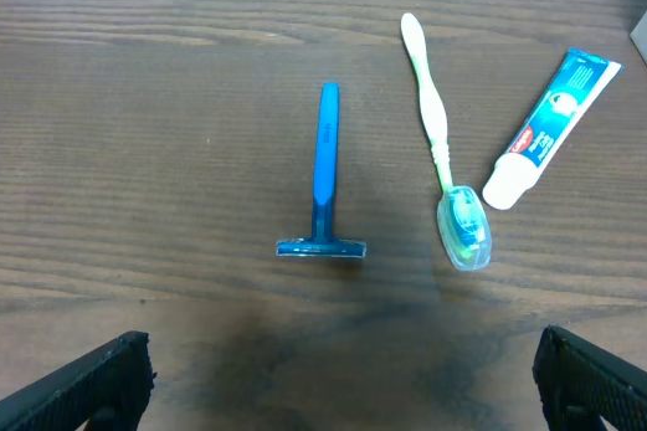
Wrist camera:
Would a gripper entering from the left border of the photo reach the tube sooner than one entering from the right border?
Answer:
no
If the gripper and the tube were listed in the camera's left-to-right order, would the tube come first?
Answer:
no
